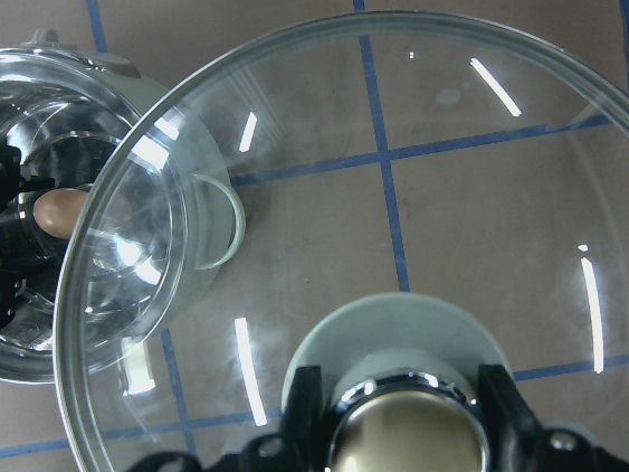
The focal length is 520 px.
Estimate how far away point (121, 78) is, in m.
0.381
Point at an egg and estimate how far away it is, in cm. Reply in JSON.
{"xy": [58, 208], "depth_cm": 42.0}
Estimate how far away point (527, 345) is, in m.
0.506
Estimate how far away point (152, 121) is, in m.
0.183
